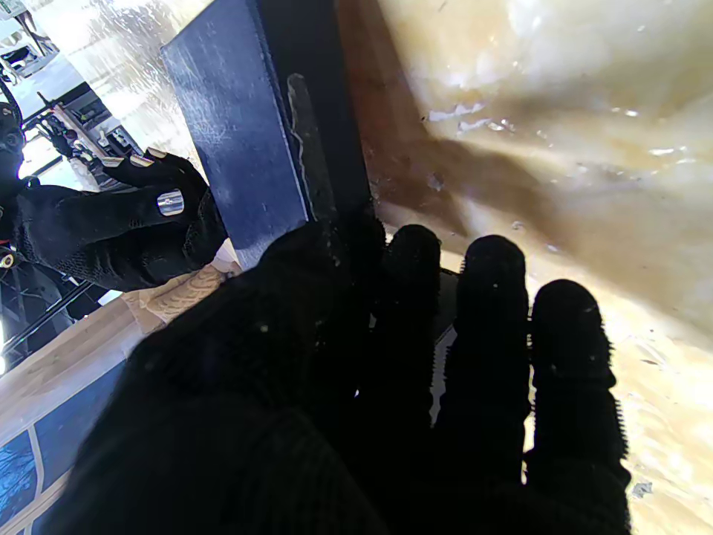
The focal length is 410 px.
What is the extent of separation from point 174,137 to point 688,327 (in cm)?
53.0

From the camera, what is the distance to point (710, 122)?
0.274ft

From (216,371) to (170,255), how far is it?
0.216 meters

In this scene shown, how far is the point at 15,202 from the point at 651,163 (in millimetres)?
337

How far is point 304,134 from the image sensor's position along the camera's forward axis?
12.8 centimetres

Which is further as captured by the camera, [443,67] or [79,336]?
[79,336]

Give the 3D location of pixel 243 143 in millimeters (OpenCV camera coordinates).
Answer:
(-42, -46, 151)

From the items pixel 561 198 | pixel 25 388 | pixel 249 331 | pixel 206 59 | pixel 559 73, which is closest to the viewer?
pixel 249 331

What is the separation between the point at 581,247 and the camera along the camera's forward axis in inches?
5.26

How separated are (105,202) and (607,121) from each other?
0.825 ft

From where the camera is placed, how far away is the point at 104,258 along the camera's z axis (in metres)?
0.251

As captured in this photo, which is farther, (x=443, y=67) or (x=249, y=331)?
(x=443, y=67)

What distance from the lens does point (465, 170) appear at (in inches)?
5.94

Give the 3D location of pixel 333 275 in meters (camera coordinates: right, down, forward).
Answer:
(-0.006, 0.002, 0.099)

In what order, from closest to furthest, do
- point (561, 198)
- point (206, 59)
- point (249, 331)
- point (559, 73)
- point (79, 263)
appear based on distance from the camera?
point (249, 331), point (559, 73), point (561, 198), point (206, 59), point (79, 263)

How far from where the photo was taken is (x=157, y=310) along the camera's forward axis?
1026 millimetres

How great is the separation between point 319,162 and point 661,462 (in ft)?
0.681

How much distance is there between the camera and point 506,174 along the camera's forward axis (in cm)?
13.6

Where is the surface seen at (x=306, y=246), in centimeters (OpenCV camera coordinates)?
(-1.2, -0.5, 10.1)

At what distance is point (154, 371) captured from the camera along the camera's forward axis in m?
0.062

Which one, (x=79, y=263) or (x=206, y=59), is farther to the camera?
(x=79, y=263)

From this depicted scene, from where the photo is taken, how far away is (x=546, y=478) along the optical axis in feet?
0.323

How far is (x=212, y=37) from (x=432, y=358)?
126 mm
